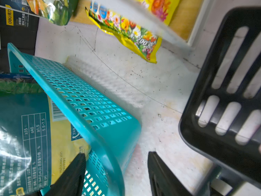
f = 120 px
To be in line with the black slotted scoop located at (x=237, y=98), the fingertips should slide 11.2 centimeters to the right.
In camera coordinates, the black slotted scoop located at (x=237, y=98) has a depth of 10.6 centimeters.
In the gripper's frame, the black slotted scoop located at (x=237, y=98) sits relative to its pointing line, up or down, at 3.6 centimeters up.
